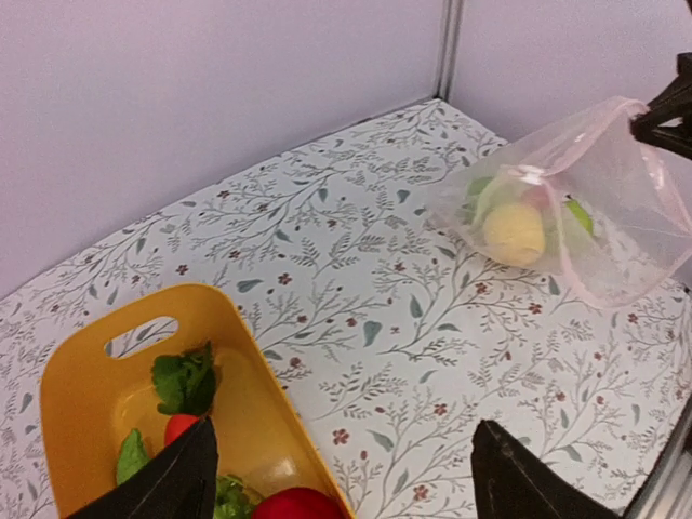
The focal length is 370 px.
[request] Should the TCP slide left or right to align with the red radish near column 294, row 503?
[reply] left
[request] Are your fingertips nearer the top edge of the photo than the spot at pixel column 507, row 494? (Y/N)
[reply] Y
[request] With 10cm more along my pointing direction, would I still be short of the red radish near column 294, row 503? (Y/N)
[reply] N
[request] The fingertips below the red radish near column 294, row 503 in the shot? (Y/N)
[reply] N
